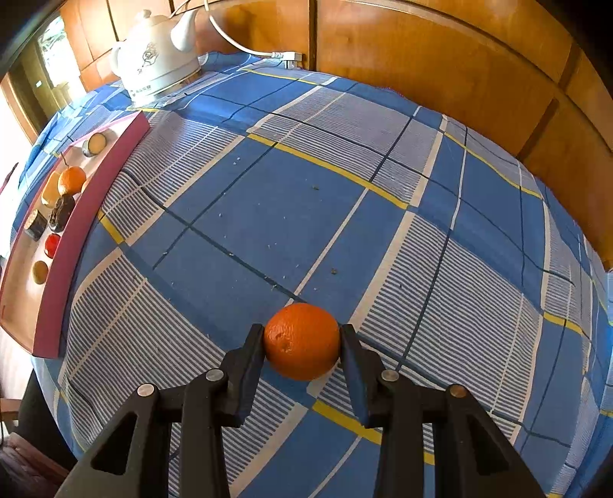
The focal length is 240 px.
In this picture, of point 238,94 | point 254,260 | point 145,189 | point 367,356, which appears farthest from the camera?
point 238,94

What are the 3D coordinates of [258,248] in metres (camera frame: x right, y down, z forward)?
(-0.029, -0.013, 0.154)

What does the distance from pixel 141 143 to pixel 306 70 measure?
0.29m

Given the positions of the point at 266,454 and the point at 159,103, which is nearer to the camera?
the point at 266,454

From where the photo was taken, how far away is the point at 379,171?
185 mm

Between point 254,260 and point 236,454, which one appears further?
point 254,260

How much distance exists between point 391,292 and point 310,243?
0.204 feet

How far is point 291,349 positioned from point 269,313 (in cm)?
4.2

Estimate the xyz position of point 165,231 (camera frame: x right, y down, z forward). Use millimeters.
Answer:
(-105, -28, 159)

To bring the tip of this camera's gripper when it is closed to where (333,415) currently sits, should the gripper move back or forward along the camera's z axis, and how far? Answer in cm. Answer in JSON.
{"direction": "back", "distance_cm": 1.8}

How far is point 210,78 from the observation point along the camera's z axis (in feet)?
0.95

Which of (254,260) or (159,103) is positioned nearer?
(254,260)

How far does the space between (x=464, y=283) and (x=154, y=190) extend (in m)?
0.27

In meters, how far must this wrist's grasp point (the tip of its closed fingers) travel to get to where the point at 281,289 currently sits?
0.03

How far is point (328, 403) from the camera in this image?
0.11 metres

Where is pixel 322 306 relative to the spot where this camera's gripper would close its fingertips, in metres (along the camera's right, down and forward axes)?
(0.011, -0.013, 0.010)

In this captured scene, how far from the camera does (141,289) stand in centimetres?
13.9

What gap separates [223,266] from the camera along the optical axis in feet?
0.49

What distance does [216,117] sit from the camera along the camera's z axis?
21.8 cm

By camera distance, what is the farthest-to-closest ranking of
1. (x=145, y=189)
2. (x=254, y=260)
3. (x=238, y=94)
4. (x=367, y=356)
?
(x=238, y=94)
(x=145, y=189)
(x=254, y=260)
(x=367, y=356)

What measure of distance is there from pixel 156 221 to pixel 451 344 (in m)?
0.24

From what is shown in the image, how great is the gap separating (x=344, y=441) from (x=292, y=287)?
0.322 feet

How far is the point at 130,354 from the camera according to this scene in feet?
0.39

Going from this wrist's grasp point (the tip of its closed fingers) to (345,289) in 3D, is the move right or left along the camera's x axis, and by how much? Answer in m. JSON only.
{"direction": "right", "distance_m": 0.026}

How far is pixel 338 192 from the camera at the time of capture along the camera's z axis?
17.5cm

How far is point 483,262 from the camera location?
15.0cm

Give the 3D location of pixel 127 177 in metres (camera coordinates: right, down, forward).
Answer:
(-0.167, -0.086, 0.168)
